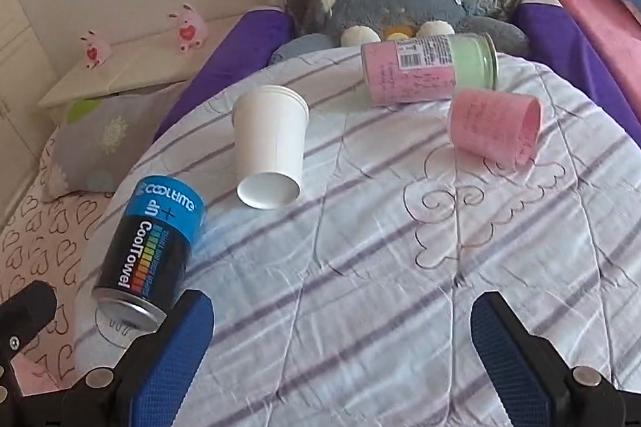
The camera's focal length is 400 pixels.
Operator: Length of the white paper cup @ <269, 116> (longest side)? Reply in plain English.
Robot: At its longest, the white paper cup @ <269, 116> measures roughly 11.0 centimeters.
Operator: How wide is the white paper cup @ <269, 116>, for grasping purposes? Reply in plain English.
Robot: The width across the white paper cup @ <269, 116> works out to 5.8 centimeters.
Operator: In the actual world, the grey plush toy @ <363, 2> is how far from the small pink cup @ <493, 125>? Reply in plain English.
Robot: Measured in 3D, the distance from the grey plush toy @ <363, 2> to the small pink cup @ <493, 125> is 71.7 centimeters.
